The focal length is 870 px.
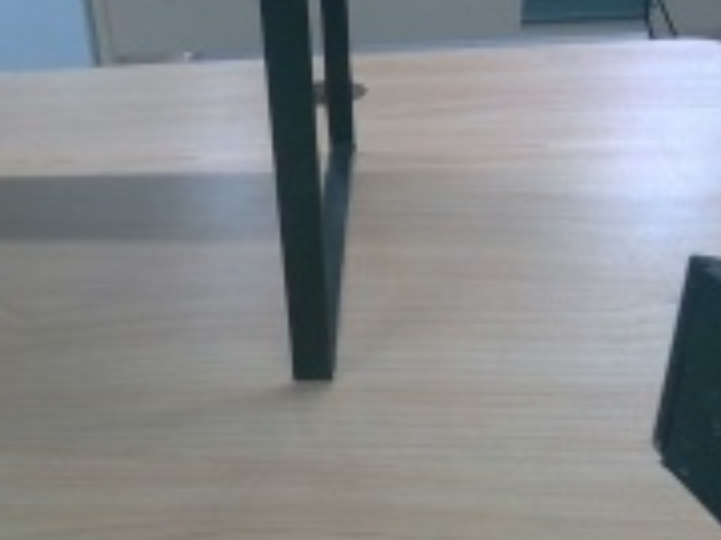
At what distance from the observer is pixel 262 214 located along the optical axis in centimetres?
36.9

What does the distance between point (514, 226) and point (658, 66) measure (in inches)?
9.58

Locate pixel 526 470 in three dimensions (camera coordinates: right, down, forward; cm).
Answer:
(3.9, 4.8, 22.5)

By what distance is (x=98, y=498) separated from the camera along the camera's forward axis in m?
0.214

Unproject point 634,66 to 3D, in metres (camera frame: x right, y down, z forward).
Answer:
(0.156, -0.120, 0.543)

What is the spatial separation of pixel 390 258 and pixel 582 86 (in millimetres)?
234

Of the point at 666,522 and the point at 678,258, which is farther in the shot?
the point at 678,258

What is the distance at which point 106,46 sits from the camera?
1.675 metres

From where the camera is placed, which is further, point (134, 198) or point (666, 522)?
point (134, 198)

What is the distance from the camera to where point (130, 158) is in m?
0.438

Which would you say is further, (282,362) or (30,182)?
(30,182)

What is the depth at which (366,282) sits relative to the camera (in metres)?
0.312

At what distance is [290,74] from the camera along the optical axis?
0.679 feet

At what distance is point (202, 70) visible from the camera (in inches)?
23.40

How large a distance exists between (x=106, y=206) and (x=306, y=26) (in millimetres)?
211

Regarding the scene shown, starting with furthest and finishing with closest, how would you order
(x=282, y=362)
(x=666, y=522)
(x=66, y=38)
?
(x=66, y=38) → (x=282, y=362) → (x=666, y=522)

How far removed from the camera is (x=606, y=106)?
478 millimetres

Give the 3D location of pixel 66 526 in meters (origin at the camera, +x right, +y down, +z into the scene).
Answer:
(-0.071, 0.062, 0.204)

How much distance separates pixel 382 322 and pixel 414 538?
95mm

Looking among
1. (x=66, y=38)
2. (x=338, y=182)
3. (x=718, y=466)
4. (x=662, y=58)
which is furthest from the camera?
(x=66, y=38)

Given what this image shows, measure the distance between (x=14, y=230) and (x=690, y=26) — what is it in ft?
5.045

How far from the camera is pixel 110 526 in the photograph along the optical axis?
0.205 meters

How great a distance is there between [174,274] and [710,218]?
7.84 inches
